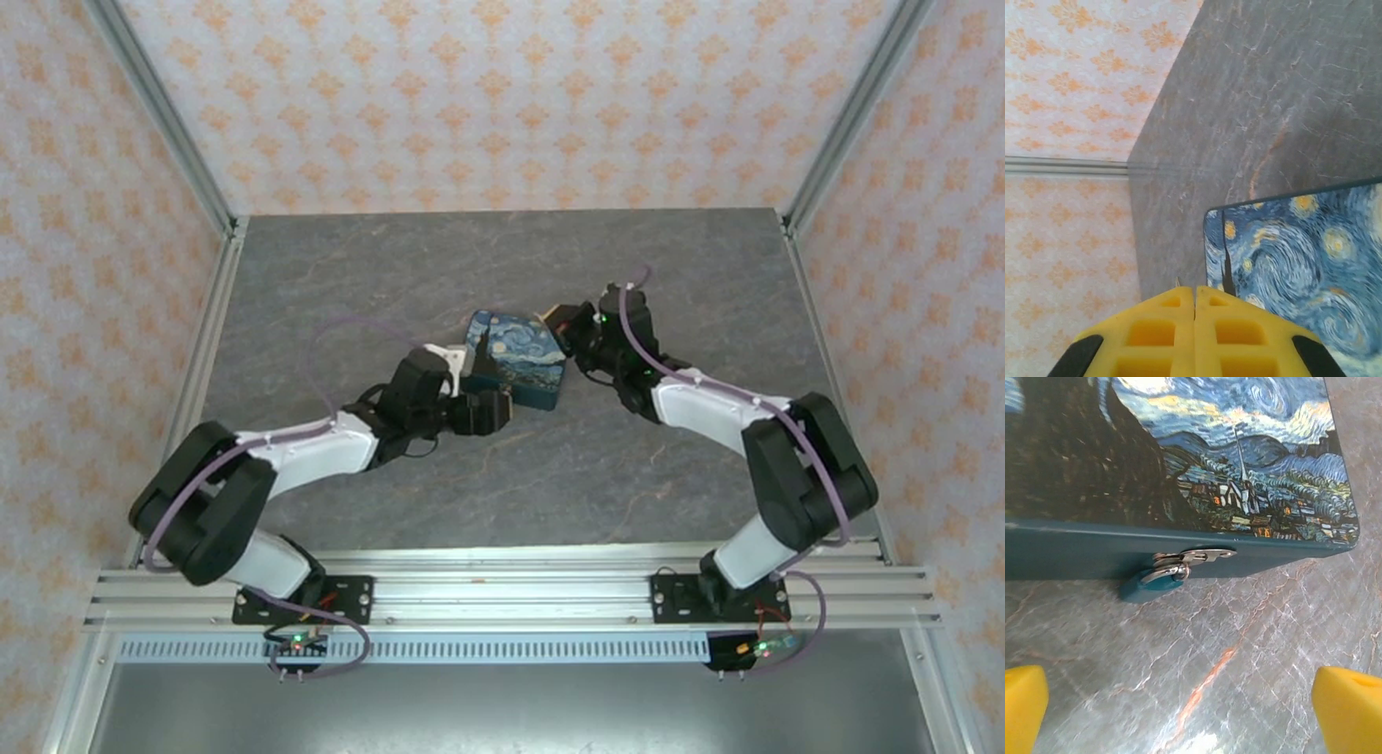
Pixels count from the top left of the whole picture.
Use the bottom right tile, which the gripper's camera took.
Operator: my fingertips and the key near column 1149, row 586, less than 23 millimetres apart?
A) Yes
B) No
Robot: B)
